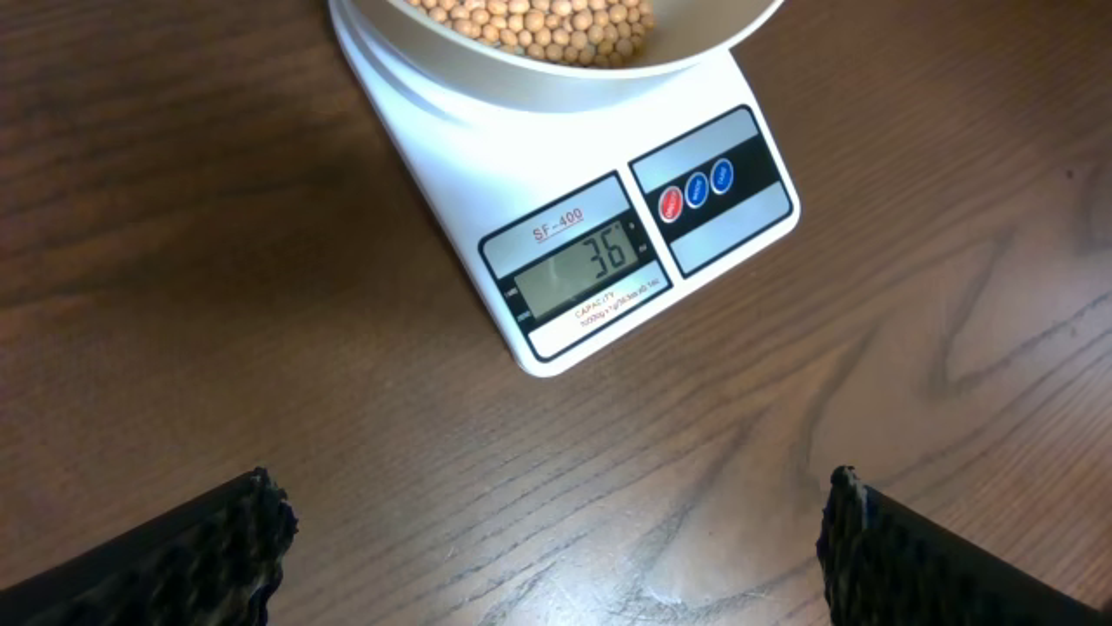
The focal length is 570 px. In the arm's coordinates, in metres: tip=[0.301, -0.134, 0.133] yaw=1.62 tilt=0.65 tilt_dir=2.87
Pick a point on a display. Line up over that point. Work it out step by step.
Display: pixel (600, 254)
Going straight down, the gripper lands at: (476, 446)
Gap right in the picture: about 0.045 m
Gap up in the picture: about 0.078 m
Picture right, in the arm's axes = (cos(yaw), sin(yaw)) = (cos(1.62), sin(1.62)) = (-0.049, 0.999)
Picture up, in the arm's axes = (-sin(yaw), cos(yaw)) = (-0.999, -0.049)
Move = gap right * picture right + gap up * picture up = 0.045 * (-0.049, 0.999) + 0.078 * (-0.999, -0.049) = (-0.080, 0.041) m
Target = tip + move = (0.301, -0.134) + (-0.080, 0.041) = (0.221, -0.093) m
Distance to move = sqrt((-0.080)^2 + 0.041^2) = 0.090 m
Lined up before the move (within 0.02 m)? 0.090 >= 0.02, so no
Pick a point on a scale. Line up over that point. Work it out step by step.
Scale: pixel (603, 206)
Going straight down, the gripper lands at: (476, 446)
Gap right in the picture: about 0.046 m
Gap up in the picture: about 0.098 m
Picture right, in the arm's axes = (cos(yaw), sin(yaw)) = (cos(1.62), sin(1.62)) = (-0.049, 0.999)
Picture up, in the arm's axes = (-sin(yaw), cos(yaw)) = (-0.999, -0.049)
Move = gap right * picture right + gap up * picture up = 0.046 * (-0.049, 0.999) + 0.098 * (-0.999, -0.049) = (-0.100, 0.041) m
Target = tip + move = (0.301, -0.134) + (-0.100, 0.041) = (0.201, -0.093) m
Distance to move = sqrt((-0.100)^2 + 0.041^2) = 0.108 m
Lined up before the move (within 0.02 m)? 0.108 >= 0.02, so no
